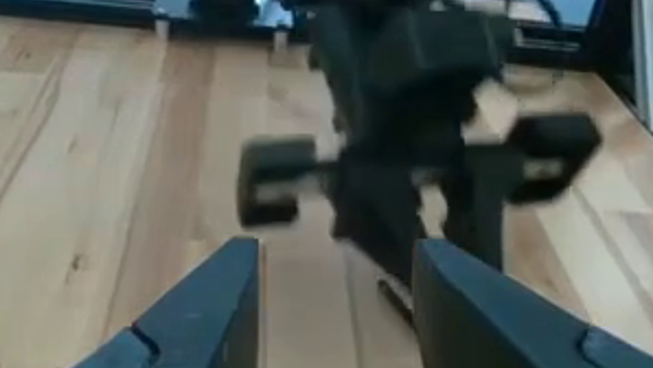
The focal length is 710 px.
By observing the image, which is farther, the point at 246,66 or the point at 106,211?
the point at 246,66

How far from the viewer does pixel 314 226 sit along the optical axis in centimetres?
42.6

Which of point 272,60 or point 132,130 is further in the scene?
point 272,60

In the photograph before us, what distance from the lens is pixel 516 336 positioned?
7.6cm

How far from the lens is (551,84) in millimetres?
648

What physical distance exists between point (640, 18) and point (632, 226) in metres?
0.245

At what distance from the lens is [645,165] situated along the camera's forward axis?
548 millimetres

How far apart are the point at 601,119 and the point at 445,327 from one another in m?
0.555

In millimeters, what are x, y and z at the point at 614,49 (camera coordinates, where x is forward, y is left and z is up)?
(664, -263, 125)

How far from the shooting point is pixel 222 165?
1.521 feet

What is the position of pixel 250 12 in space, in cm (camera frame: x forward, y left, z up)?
(63.2, 6.9, 15.6)

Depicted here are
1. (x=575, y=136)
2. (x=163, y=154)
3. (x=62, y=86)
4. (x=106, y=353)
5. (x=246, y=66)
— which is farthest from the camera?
(x=246, y=66)

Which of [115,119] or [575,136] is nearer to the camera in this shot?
[575,136]

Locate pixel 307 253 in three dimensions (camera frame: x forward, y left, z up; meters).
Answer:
(0.406, 0.012, -0.039)

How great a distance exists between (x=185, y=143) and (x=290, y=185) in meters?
0.161

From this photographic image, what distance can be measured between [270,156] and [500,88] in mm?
345

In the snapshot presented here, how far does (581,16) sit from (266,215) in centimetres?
47.1

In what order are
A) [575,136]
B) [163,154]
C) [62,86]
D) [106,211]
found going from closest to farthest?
[575,136] < [106,211] < [163,154] < [62,86]

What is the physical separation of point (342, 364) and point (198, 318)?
0.906ft

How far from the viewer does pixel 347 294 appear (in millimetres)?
382

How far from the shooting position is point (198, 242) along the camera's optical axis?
398mm

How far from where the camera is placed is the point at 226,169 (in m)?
0.460

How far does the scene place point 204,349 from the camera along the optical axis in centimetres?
7.0
